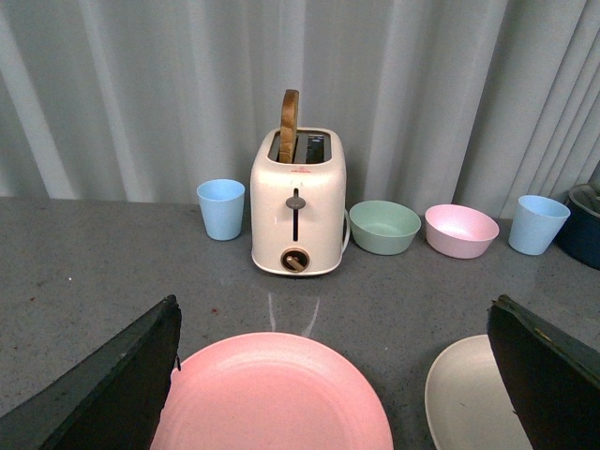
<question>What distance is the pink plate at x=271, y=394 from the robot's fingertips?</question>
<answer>It's 33.8 centimetres.</answer>
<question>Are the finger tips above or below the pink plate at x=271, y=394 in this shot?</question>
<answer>The finger tips appear above the pink plate at x=271, y=394 in the shot.</answer>
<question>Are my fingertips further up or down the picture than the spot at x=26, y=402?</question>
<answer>In the picture, the fingertips appear further up.</answer>
